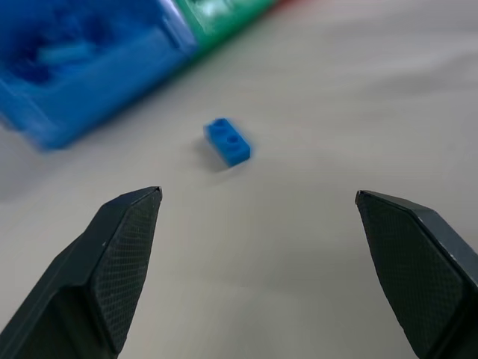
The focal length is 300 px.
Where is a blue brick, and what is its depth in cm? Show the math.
Position in the image: (229, 143)
Edges: (216, 150), (238, 133)
Size in the image = sqrt((238 - 216)**2 + (150 - 133)**2) = 28 px
True size ~ 1.7 cm
Depth = focal length * true size / size in the image = 300 * 1.7 / 28 = 18.2 cm
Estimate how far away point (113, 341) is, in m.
0.064
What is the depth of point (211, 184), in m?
0.170
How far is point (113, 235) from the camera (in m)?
0.065
